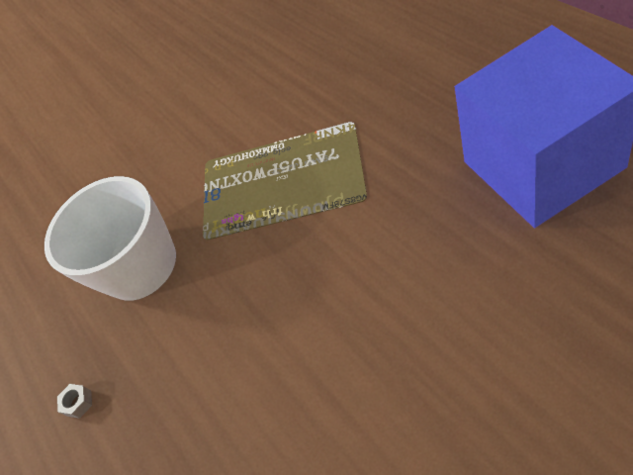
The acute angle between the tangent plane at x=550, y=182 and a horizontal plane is 90 degrees.
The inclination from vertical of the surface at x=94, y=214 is 10 degrees.
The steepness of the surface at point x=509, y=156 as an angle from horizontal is 90 degrees.
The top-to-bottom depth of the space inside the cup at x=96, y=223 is 4cm.
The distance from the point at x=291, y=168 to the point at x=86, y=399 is 15cm.
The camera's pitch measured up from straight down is 37 degrees.
